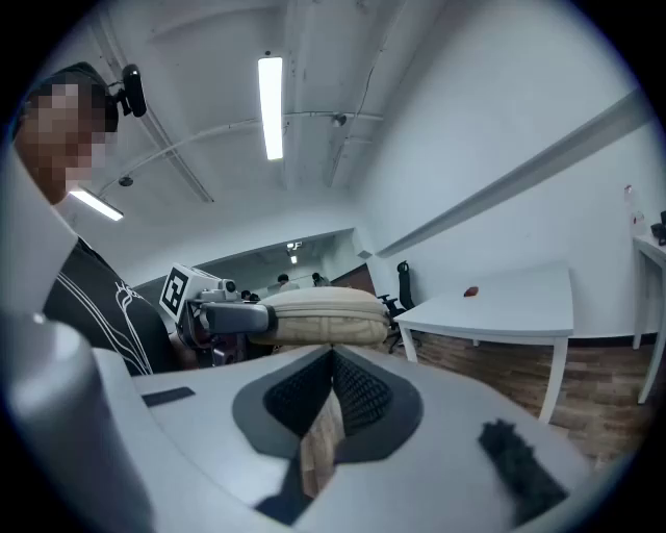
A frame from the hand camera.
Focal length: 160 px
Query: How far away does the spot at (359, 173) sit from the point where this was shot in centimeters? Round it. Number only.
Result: 257
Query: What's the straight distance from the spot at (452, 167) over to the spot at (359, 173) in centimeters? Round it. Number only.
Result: 176
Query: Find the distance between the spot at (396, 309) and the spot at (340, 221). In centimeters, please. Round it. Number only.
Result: 183
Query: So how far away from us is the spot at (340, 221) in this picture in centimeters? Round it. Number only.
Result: 290
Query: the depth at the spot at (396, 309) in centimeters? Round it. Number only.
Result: 203
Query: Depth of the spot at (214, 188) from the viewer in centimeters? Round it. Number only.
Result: 226
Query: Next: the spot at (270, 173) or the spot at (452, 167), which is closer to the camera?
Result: spot at (452, 167)
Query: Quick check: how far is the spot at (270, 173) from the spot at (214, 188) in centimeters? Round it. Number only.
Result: 105
